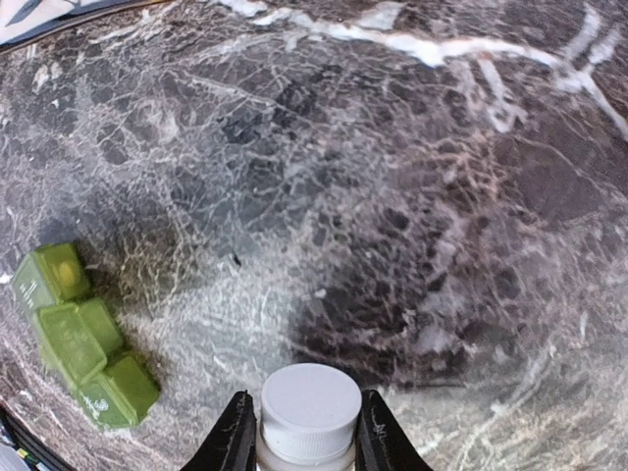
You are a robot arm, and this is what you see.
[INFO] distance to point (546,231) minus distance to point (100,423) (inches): -1.7
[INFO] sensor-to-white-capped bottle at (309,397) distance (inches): 3.2
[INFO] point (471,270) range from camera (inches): 3.4
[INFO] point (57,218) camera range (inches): 5.1
